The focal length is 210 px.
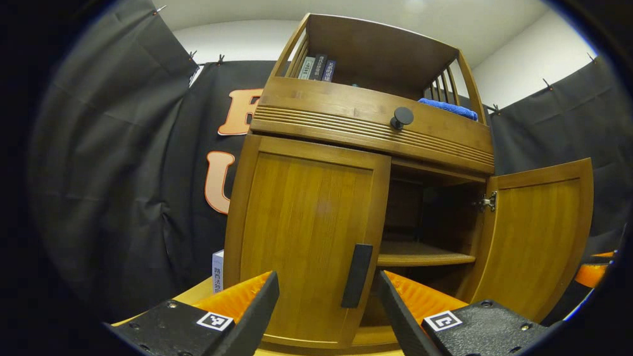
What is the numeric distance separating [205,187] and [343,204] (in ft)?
2.541

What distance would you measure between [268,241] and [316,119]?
26.7cm

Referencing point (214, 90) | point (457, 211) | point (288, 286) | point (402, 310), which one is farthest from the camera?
point (214, 90)

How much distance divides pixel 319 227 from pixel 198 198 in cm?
78.8

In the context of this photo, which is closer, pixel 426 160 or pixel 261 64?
pixel 426 160

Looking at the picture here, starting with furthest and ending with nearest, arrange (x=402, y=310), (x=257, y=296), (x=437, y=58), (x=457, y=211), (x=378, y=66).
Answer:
1. (x=378, y=66)
2. (x=437, y=58)
3. (x=457, y=211)
4. (x=257, y=296)
5. (x=402, y=310)

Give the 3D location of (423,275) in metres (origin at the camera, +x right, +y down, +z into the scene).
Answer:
(0.351, 0.372, 0.535)

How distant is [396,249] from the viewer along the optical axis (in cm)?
45.1

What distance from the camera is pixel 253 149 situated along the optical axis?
1.161 feet

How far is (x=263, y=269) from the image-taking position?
1.071 ft

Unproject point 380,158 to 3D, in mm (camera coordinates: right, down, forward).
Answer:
(116, -41, 356)

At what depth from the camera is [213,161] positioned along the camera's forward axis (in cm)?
87.2

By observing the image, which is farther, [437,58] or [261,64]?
[261,64]

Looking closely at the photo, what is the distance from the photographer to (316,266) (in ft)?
1.085

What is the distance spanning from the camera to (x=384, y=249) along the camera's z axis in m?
0.456

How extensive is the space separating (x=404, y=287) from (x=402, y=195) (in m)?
0.616

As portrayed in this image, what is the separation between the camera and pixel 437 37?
129.4cm

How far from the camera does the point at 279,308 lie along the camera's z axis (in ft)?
1.044

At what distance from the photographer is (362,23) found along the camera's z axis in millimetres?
508

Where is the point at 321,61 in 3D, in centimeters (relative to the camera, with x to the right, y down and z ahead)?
(1.0, -45.7, 59.3)

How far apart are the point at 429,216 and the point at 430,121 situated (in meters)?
0.401

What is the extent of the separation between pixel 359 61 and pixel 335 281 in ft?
2.866
